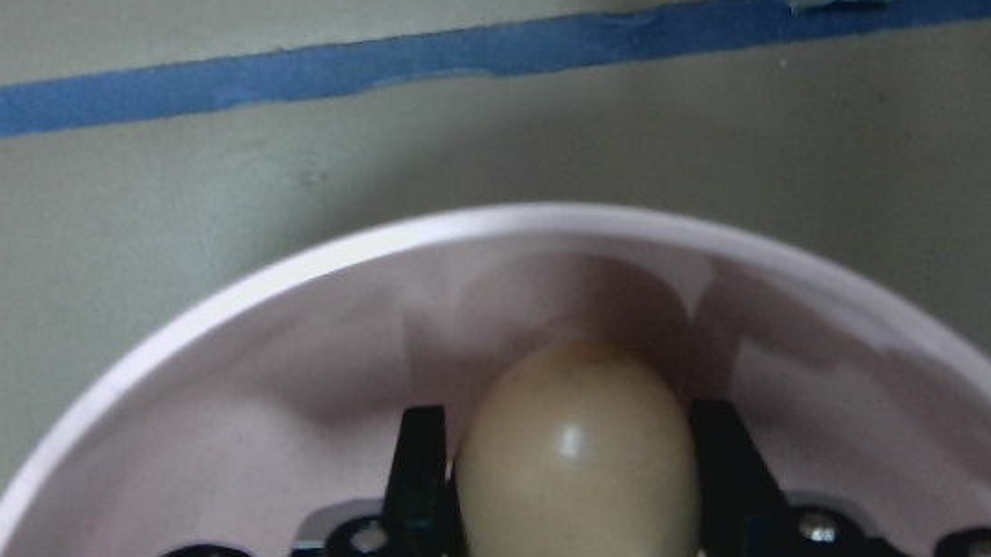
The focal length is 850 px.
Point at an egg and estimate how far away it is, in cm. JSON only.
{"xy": [574, 462], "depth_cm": 13.2}
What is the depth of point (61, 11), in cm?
16.1
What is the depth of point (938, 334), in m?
0.16
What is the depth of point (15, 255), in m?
0.17
